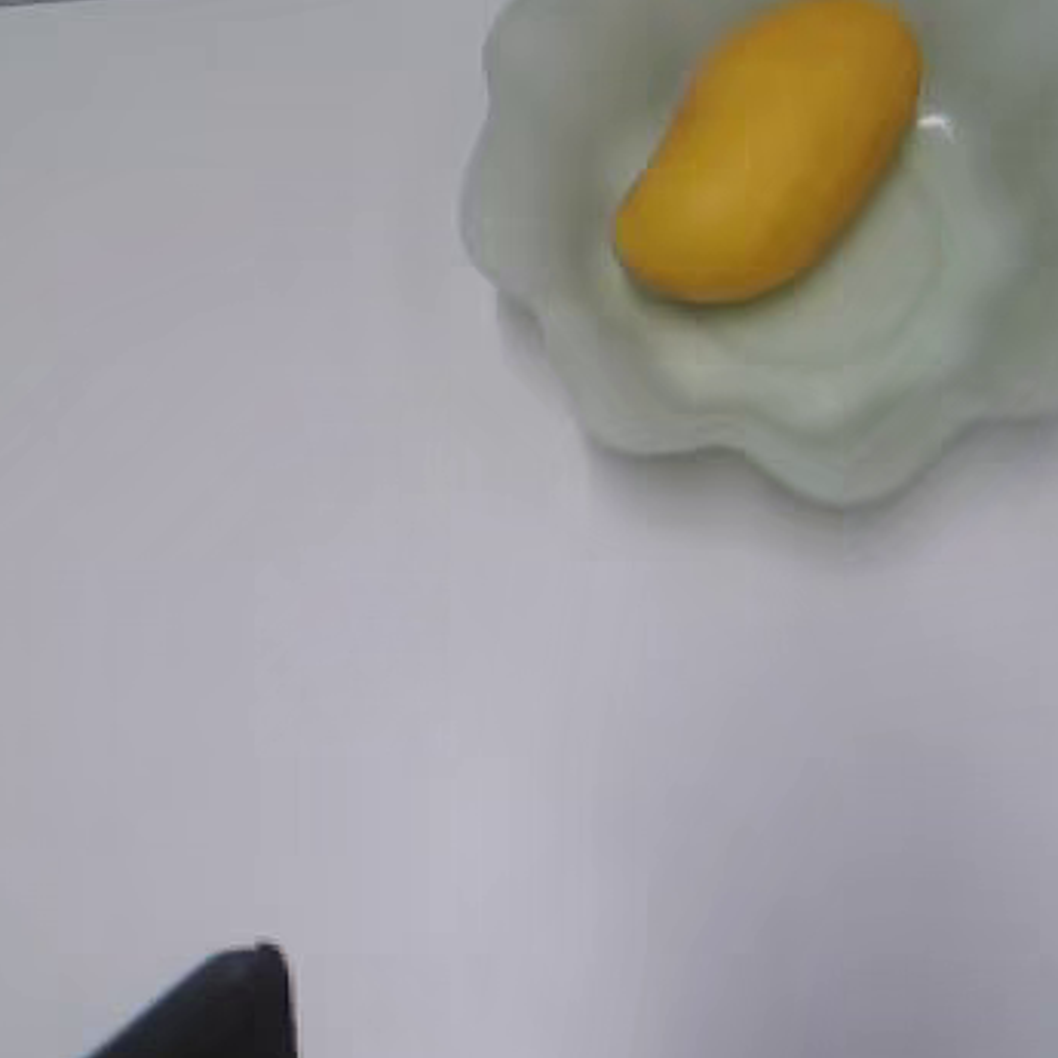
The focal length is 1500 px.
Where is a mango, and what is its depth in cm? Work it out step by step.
Position in the image: (792, 118)
Endpoints: (683, 99), (865, 199)
Size in pixels = √((865 - 683)² + (199 - 99)²) = 208 px
True size ≈ 6.4 cm
Depth = focal length · true size / size in pixels = 1500 · 6.4 / 208 = 46.2 cm
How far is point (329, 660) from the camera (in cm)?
46.3
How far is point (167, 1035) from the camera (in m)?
0.101
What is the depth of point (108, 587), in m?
0.471
